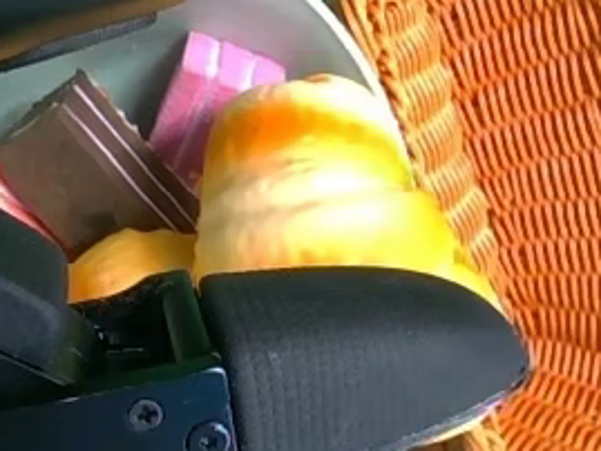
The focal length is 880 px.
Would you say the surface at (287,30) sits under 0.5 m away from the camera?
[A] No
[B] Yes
B
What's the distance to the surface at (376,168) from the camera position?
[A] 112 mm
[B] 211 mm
B
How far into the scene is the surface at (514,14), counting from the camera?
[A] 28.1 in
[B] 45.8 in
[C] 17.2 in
C
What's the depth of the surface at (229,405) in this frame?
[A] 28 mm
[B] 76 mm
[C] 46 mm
B
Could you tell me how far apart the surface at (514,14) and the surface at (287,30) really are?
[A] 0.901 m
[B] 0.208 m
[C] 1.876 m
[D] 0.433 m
B
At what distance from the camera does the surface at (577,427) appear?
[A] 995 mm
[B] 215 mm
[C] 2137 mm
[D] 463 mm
D
